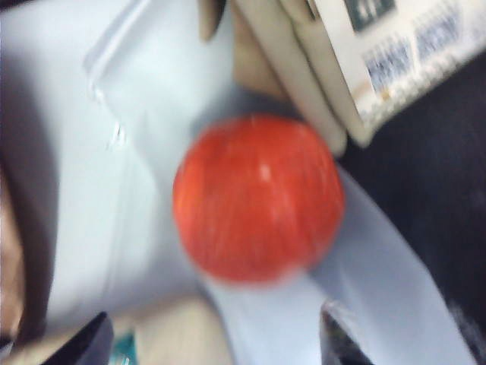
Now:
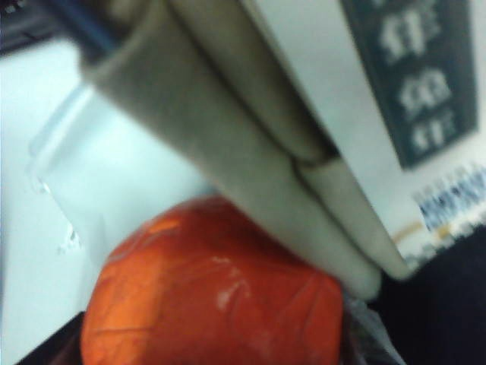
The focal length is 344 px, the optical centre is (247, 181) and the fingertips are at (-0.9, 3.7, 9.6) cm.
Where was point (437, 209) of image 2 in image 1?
[379, 72]
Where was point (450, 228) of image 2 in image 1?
[390, 92]
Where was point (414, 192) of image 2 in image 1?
[363, 54]
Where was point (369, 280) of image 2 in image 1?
[337, 135]
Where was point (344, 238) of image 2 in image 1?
[320, 92]
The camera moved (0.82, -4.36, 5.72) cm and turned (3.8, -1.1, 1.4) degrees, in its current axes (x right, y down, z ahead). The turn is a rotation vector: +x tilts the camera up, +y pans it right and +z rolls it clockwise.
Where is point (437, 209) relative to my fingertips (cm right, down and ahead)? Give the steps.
Same point in image 1: (379, 72)
Lens distortion: small
With the camera's turn undone = (379, 72) rotated by (-3.8, 1.1, -1.4) degrees = (382, 93)
Parallax in y = 93 - 209 = -116 px
Pixels from centre = 93 - 181 = -88 px
Depth = (focal length * move down - pixels from centre * move ahead) / parallax = (344 * (-4.36) - (-88) * 5.72) / (-116) = (-1499.84 - (-503.36)) / (-116) = -996.48 / (-116) = 8.6 cm
Right of the camera = (x - centre x) * depth / focal length = (437 - 247) * 8.6 / 344 = 4.8 cm
Down from the camera = (y - centre y) * depth / focal length = (209 - 181) * 8.6 / 344 = 0.7 cm
Offset = (right, down, depth) - fingertips = (4.8, 0.7, 8.6) - (-0.9, 3.7, 9.6) = (5.7, -3.0, -1.0) cm
If I closed now, would that point be between the fingertips? no
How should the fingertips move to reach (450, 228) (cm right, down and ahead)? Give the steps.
Same point in image 1: (390, 92)
Lens distortion: small
With the camera's turn undone = (390, 92) rotated by (-3.8, 1.1, -1.4) degrees = (394, 112)
Parallax in y = 112 - 228 = -116 px
Pixels from centre = 112 - 181 = -69 px
Depth = (focal length * move down - pixels from centre * move ahead) / parallax = (344 * (-4.36) - (-69) * 5.72) / (-116) = (-1499.84 - (-394.68)) / (-116) = -1105.16 / (-116) = 9.5 cm
Right of the camera = (x - centre x) * depth / focal length = (450 - 247) * 9.5 / 344 = 5.6 cm
Down from the camera = (y - centre y) * depth / focal length = (228 - 181) * 9.5 / 344 = 1.3 cm
Offset = (right, down, depth) - fingertips = (5.6, 1.3, 9.5) - (-0.9, 3.7, 9.6) = (6.5, -2.4, -0.1) cm
If I closed now, would that point be between the fingertips? no
